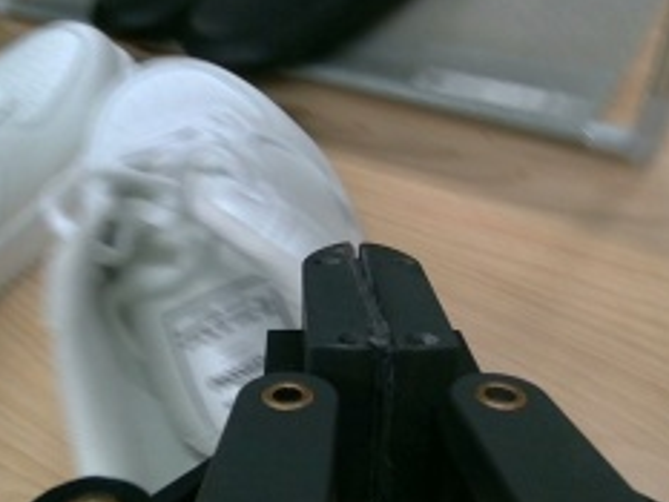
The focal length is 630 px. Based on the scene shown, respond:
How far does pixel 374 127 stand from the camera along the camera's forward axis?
0.31 meters

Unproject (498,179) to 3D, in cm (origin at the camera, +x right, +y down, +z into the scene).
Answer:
(7.1, -3.1, 27.6)

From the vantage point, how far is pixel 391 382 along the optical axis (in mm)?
77

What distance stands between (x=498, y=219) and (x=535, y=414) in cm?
20.2

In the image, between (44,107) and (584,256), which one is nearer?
(584,256)

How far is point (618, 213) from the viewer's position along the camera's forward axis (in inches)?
9.95

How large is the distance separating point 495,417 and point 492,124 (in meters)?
0.25

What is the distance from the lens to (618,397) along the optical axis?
210mm

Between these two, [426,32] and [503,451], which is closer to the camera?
[503,451]

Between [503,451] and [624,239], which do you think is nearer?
[503,451]

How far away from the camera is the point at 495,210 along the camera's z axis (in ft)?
0.87

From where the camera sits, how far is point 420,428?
0.08 meters

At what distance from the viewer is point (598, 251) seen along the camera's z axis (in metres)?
0.24

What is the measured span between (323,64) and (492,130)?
10.1 cm

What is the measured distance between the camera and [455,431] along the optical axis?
7.0 centimetres

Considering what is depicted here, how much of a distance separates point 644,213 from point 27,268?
0.905ft

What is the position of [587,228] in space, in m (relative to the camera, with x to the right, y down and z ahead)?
(0.100, -0.009, 0.252)
